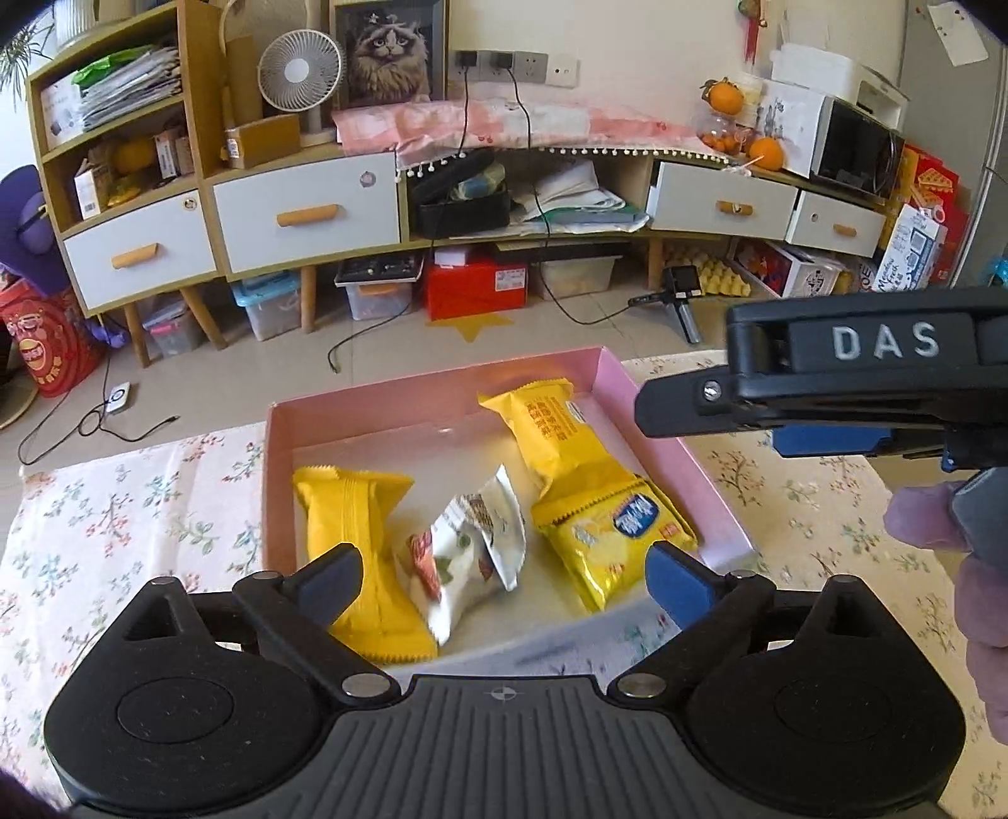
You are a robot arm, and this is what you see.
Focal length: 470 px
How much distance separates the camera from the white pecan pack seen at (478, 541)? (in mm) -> Around 231 mm.
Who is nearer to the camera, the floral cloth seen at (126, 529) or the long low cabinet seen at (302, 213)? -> The floral cloth.
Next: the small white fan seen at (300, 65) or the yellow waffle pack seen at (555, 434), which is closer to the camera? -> The yellow waffle pack.
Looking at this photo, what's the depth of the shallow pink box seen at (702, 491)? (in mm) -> Around 271 mm.
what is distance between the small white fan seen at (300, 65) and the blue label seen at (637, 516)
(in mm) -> Around 1003 mm.
